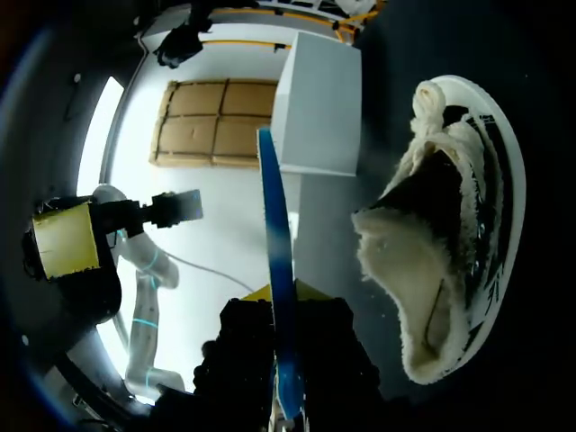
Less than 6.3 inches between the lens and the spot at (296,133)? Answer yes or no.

No

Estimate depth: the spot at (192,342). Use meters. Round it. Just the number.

1.47

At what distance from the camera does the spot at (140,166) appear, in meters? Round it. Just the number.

1.31

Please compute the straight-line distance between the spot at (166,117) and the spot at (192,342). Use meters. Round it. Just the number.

2.18

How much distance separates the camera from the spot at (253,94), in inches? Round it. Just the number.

53

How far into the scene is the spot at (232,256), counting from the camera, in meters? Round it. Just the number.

1.53

